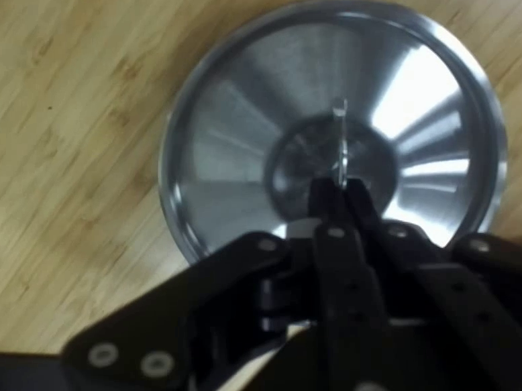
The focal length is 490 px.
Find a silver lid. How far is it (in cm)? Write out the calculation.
Position in the image: (341, 88)
Edge pixels: (165, 135), (501, 114)
Size in the image = sqrt((501 - 165)^2 + (135 - 114)^2) = 337 px
Actual size ≈ 11.5 cm
Depth = focal length * actual size / size in the image = 490 * 11.5 / 337 = 16.7 cm
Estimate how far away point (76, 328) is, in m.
0.228
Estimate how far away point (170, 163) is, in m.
0.175
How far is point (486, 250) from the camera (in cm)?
11.8
